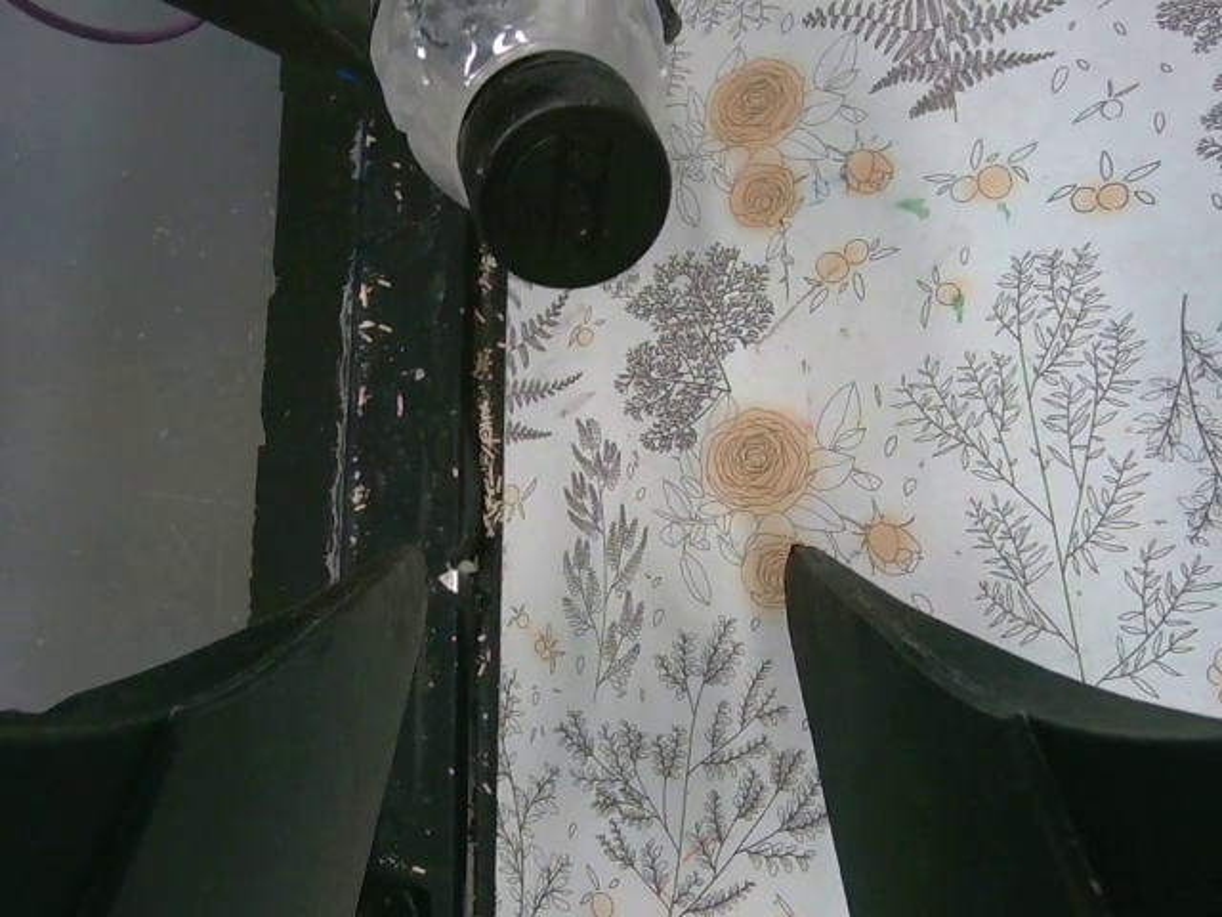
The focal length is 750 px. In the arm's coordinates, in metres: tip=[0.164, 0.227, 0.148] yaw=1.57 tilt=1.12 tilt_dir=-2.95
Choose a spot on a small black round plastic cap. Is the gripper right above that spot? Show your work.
Small black round plastic cap: at (562, 153)
Going straight down, the gripper lands at: (746, 593)
Offset right in the image: about 0.016 m, ignoring height (the point only appears left of the landing spot because of the viewpoint)
Offset up in the image: about 0.051 m
Image right, in the arm's axes = (cos(yaw), sin(yaw)) = (cos(1.57), sin(1.57)) = (0.001, 1.000)
Image up, in the arm's axes = (-sin(yaw), cos(yaw)) = (-1.000, 0.001)
Move = offset right * image right + offset up * image up = 0.016 * (0.001, 1.000) + 0.051 * (-1.000, 0.001) = (-0.051, 0.016) m
New position = tip + move = (0.164, 0.227) + (-0.051, 0.016) = (0.113, 0.243) m
Distance to move = sqrt((-0.051)^2 + 0.016^2) = 0.053 m
Lined up (within 0.02 m)? 0.053 >= 0.02, so no
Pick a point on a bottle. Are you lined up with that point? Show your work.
Bottle: at (527, 104)
Going straight down, the gripper lands at: (746, 593)
Offset right in the image: about 0.013 m, ignoring height (the point only appears left of the landing spot because of the viewpoint)
Offset up in the image: about 0.057 m
Image right, in the arm's axes = (cos(yaw), sin(yaw)) = (cos(1.57), sin(1.57)) = (0.001, 1.000)
Image up, in the arm's axes = (-sin(yaw), cos(yaw)) = (-1.000, 0.001)
Move = offset right * image right + offset up * image up = 0.013 * (0.001, 1.000) + 0.057 * (-1.000, 0.001) = (-0.057, 0.013) m
New position = tip + move = (0.164, 0.227) + (-0.057, 0.013) = (0.107, 0.240) m
Distance to move = sqrt((-0.057)^2 + 0.013^2) = 0.058 m
Lined up (within 0.02 m)? 0.058 >= 0.02, so no
